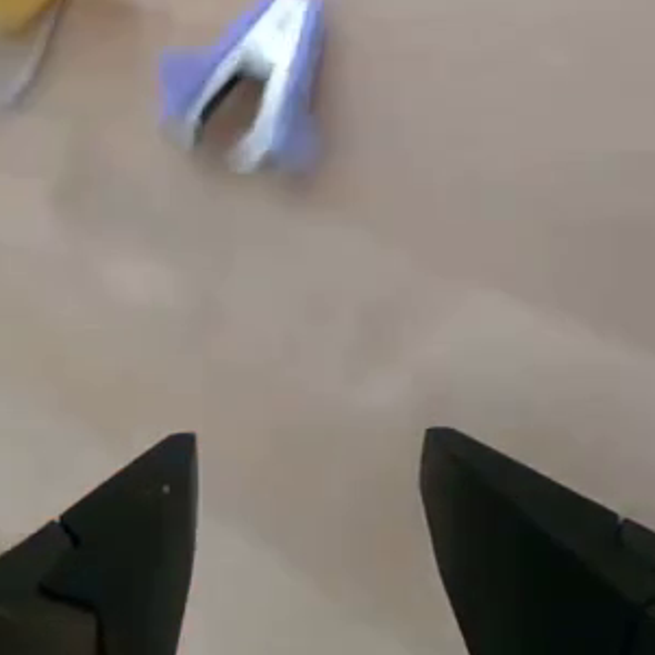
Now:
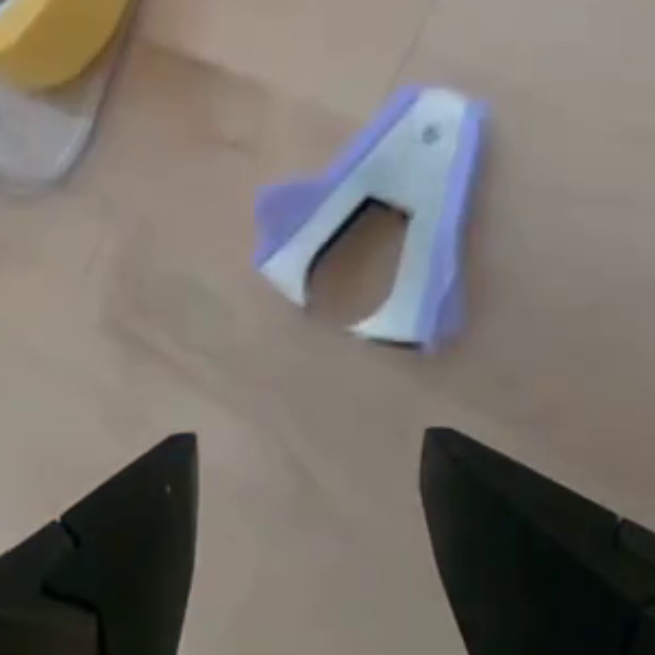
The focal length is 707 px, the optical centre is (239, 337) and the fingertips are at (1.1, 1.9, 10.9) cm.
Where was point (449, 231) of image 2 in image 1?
[296, 83]
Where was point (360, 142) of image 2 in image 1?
[235, 30]
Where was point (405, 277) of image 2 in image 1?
[264, 117]
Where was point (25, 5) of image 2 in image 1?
out of view
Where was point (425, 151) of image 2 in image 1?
[280, 34]
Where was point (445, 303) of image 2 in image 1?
[293, 127]
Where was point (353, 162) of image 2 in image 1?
[230, 44]
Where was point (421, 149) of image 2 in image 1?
[277, 33]
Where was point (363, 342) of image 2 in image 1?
[242, 176]
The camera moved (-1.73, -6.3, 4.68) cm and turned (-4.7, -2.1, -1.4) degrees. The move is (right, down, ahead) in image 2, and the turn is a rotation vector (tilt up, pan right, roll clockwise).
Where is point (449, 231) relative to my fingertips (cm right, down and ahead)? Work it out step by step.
In image 1: (296, 83)
Lens distortion: small
Without the rotation = (296, 83) rotated by (4.7, 2.1, 1.4) degrees = (332, 16)
Disparity in y = 16 - 231 = -215 px
Pixels from centre = 16 - 337 = -321 px
Depth = (focal length · move down - pixels from centre · move ahead) / disparity = (707 · (-6.3) - (-321) · 4.68) / (-215) = (-4454.1 - (-1502.28)) / (-215) = -2951.82 / (-215) = 13.7 cm
Right of the camera = (x - centre x) · depth / focal length = (449 - 239) · 13.7 / 707 = 4.1 cm
Down from the camera = (y - centre y) · depth / focal length = (231 - 337) · 13.7 / 707 = -2.1 cm
From the fingertips = (right, down, depth) - fingertips = (4.1, -2.1, 13.7) - (1.1, 1.9, 10.9) = (3.0, -4.0, 2.8) cm
Is that point where the fingertips would close? no
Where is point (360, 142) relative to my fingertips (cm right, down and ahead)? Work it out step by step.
In image 1: (235, 30)
Lens distortion: small
Without the rotation = (235, 30) rotated by (4.7, 2.1, 1.4) degrees = (270, -42)
Disparity in y = -42 - 142 = -184 px
Pixels from centre = -42 - 337 = -379 px
Depth = (focal length · move down - pixels from centre · move ahead) / disparity = (707 · (-6.3) - (-379) · 4.68) / (-184) = (-4454.1 - (-1773.72)) / (-184) = -2680.38 / (-184) = 14.6 cm
Right of the camera = (x - centre x) · depth / focal length = (360 - 239) · 14.6 / 707 = 2.5 cm
Down from the camera = (y - centre y) · depth / focal length = (142 - 337) · 14.6 / 707 = -4.0 cm
From the fingertips = (right, down, depth) - fingertips = (2.5, -4.0, 14.6) - (1.1, 1.9, 10.9) = (1.4, -5.9, 3.7) cm
Is that point where the fingertips would close? no
